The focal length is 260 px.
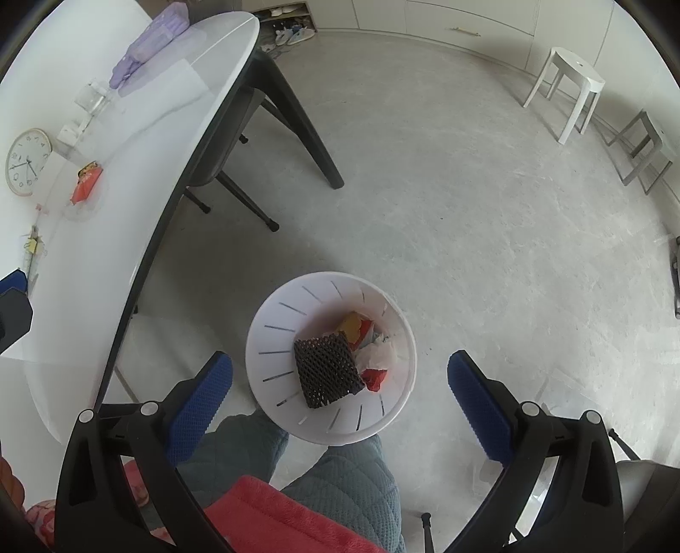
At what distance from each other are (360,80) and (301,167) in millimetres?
668

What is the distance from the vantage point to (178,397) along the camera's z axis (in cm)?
7.1

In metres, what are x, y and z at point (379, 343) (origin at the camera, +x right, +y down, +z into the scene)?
(0.083, 0.131, 0.534)

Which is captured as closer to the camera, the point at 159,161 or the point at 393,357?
the point at 159,161

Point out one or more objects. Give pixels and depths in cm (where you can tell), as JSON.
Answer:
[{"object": "white waste bin", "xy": [272, 315], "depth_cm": 40.4}, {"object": "round clock", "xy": [28, 161]}, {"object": "black foam net", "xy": [327, 370]}, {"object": "red cloth", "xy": [281, 519]}, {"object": "crumpled white tissue", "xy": [376, 353], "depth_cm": 52.1}, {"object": "grey floor", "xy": [468, 192], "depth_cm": 87.9}]

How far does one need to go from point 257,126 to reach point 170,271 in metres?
0.892

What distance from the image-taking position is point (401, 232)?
90.2 centimetres

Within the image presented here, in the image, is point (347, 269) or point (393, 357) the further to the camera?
point (347, 269)

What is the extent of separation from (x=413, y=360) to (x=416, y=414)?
0.578m

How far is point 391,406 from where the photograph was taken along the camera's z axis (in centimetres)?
33.8

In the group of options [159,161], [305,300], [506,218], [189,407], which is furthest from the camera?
[506,218]

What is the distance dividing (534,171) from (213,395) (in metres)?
1.268

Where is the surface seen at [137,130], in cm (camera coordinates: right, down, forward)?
(-29.8, -22.1, 25.0)

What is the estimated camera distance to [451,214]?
34.45 inches

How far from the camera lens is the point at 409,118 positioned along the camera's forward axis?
1.005 metres

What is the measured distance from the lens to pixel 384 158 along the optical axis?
984 mm

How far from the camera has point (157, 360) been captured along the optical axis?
1045 millimetres

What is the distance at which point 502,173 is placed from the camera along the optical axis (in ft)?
2.825
